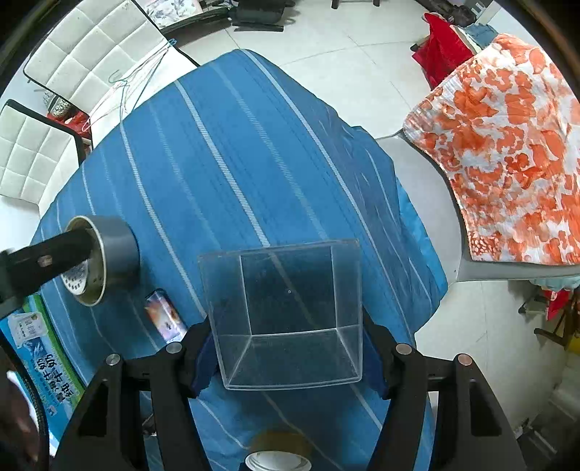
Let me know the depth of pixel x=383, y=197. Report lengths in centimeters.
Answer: 35.1 centimeters
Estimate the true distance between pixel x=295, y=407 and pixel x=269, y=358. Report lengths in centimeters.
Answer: 10.0 centimeters
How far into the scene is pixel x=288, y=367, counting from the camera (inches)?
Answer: 3.5 inches
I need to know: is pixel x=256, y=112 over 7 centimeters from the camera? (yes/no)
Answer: yes
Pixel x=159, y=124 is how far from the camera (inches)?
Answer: 5.6 inches
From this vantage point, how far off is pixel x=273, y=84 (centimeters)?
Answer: 13.7 centimeters
